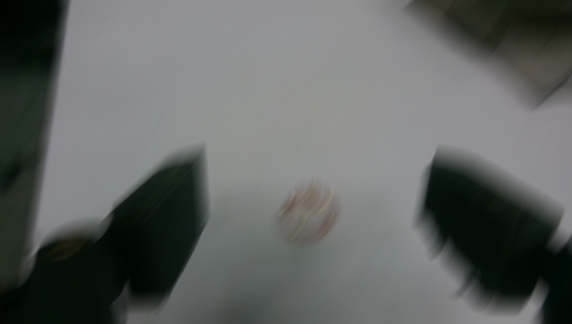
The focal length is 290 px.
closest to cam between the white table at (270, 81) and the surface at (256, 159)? the surface at (256, 159)
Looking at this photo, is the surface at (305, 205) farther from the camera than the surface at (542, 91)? no
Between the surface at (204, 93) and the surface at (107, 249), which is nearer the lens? the surface at (107, 249)
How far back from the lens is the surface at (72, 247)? approximately 2.4in
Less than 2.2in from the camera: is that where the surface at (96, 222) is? no
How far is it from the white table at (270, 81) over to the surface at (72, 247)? approximately 7.0in
